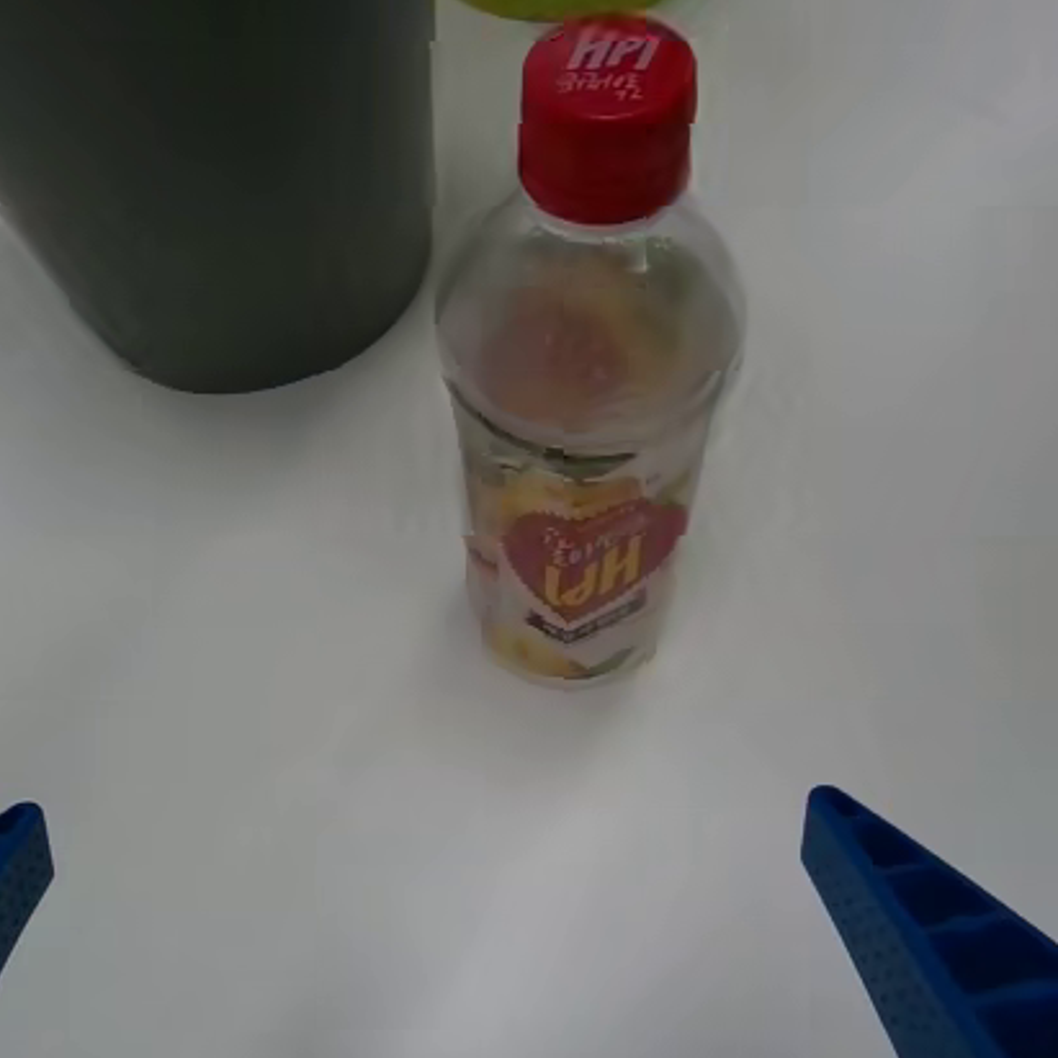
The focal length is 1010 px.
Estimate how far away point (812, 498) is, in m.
0.36
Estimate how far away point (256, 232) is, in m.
0.33
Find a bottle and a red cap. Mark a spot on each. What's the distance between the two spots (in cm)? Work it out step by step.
Bottle: at (588, 356), depth ≈ 20.2 cm
Red cap: at (608, 119), depth ≈ 16.6 cm
Offset across the image ≈ 3.3 cm
Depth offset = 20.2 − 16.6 = 3.6 cm
Total distance = √(offset across the image² + depth offset²) = √(3.3² + 3.6²) = 4.9 cm
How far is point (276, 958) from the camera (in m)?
0.30
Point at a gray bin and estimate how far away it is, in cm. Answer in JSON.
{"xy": [194, 34], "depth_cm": 25.6}
